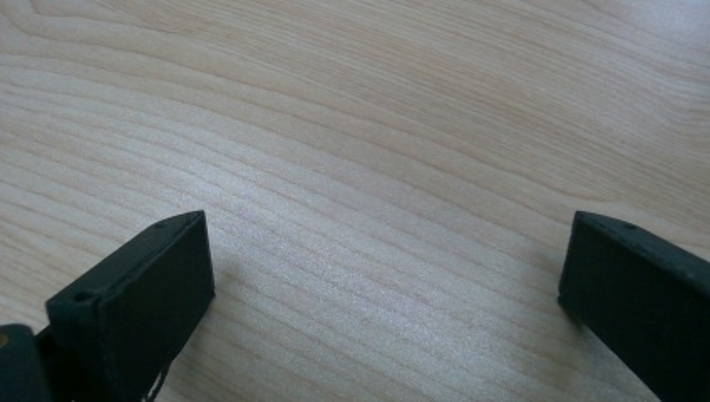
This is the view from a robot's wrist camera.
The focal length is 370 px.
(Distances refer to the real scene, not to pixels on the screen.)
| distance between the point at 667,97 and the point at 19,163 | 21.8cm. |
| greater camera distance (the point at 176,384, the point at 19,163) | The point at 19,163. |
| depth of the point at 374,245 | 10.3cm. |
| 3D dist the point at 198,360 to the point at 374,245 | 5.4cm. |
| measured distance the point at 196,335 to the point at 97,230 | 4.5cm. |
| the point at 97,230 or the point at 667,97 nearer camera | The point at 97,230. |
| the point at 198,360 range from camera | 9.1cm. |
